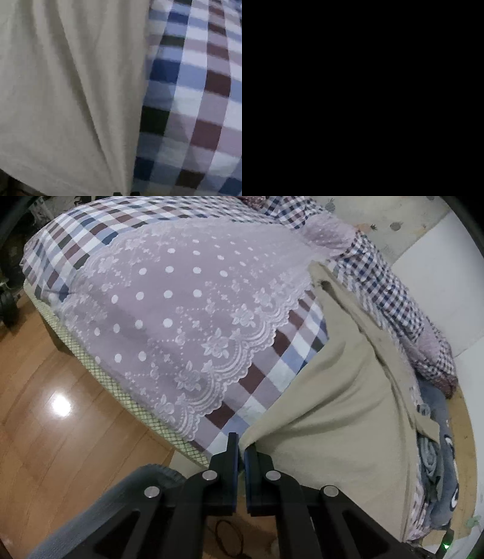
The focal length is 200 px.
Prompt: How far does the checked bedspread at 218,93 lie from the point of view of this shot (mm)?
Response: 140

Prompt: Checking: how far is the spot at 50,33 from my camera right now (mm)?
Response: 178

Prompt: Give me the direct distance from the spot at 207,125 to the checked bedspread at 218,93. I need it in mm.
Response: 28

